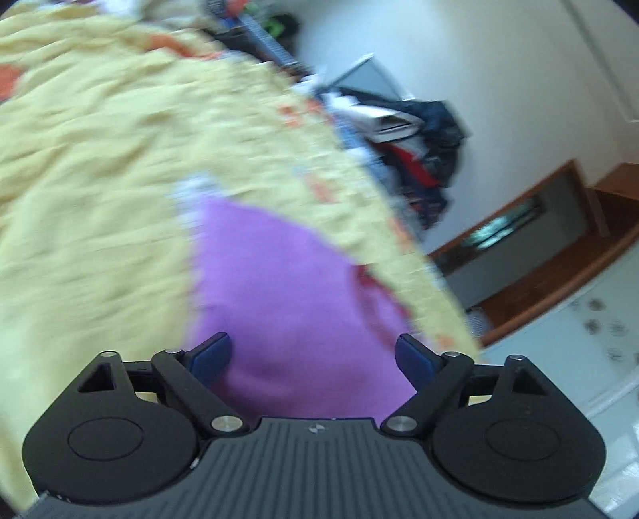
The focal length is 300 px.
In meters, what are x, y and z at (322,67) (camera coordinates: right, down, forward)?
(0.039, -1.806, 2.237)

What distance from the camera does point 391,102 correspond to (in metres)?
1.92

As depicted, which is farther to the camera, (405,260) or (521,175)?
(521,175)

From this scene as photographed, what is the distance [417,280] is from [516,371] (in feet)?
1.82

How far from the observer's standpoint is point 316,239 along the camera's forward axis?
311mm

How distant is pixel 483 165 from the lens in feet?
6.89

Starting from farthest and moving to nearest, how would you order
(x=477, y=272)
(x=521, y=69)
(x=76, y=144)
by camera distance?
(x=477, y=272) > (x=521, y=69) > (x=76, y=144)

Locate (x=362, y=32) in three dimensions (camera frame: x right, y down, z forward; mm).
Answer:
(401, -2098, 2007)

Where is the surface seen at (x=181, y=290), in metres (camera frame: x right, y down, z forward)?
(-0.080, 0.013, 0.161)

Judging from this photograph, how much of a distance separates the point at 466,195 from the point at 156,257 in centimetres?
254.0

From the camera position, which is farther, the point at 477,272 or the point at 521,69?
the point at 477,272

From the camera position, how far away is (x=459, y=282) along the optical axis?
374.6cm

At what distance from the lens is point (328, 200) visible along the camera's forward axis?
41.9 cm

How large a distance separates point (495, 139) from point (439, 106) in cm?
60.4

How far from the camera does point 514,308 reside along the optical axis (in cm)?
216.3

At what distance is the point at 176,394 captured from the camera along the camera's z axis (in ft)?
0.23

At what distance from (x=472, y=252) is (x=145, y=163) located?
13.846 feet

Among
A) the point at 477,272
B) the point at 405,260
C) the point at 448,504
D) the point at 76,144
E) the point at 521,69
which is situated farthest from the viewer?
the point at 477,272

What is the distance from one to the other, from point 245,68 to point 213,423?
53.7 cm

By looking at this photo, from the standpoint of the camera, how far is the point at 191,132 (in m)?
0.24

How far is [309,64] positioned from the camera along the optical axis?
225.7 cm

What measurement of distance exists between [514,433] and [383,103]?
88.89 inches
